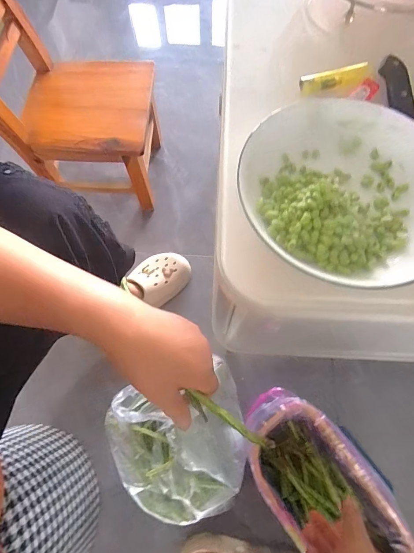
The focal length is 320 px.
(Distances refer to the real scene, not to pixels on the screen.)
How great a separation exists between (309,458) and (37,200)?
20.76 inches

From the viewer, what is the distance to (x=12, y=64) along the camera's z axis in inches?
35.00

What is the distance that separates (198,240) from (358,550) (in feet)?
2.02

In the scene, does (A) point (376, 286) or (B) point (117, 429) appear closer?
(A) point (376, 286)

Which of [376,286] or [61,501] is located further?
[61,501]

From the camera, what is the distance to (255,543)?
577 mm

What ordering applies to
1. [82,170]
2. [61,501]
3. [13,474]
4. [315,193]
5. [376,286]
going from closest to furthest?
[376,286] → [315,193] → [13,474] → [61,501] → [82,170]

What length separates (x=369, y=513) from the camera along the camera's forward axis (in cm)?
48.8

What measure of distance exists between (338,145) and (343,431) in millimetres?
433

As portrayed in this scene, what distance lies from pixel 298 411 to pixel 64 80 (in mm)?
802

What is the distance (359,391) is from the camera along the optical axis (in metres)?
0.68

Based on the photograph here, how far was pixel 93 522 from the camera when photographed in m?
0.55

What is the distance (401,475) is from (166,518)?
46.9cm

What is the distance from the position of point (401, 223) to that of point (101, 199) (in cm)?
70.6

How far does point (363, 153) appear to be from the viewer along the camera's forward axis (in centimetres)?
30.7

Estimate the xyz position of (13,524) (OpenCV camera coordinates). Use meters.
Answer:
(-0.230, 0.295, 0.378)

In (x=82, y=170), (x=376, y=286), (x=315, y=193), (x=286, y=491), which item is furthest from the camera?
(x=82, y=170)

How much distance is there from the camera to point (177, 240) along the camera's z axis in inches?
31.07

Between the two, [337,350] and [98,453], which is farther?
[98,453]

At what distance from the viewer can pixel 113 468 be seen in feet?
1.98

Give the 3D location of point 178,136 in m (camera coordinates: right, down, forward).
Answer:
(-0.083, -0.408, 0.925)

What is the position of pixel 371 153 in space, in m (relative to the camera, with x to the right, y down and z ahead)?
(0.158, -0.119, 0.305)

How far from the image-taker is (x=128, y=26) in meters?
1.09
